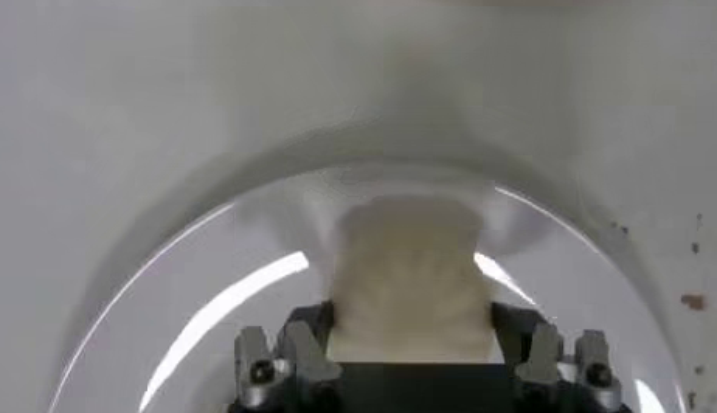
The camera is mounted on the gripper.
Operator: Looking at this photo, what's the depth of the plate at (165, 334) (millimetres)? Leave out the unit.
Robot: 248
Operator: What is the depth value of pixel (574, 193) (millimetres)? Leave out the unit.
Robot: 269
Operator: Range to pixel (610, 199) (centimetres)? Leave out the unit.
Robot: 27.0
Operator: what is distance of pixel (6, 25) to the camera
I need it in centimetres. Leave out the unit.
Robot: 25.5
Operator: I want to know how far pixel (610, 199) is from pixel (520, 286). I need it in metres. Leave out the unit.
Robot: 0.071
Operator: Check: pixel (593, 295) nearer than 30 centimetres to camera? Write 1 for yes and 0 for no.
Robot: 1
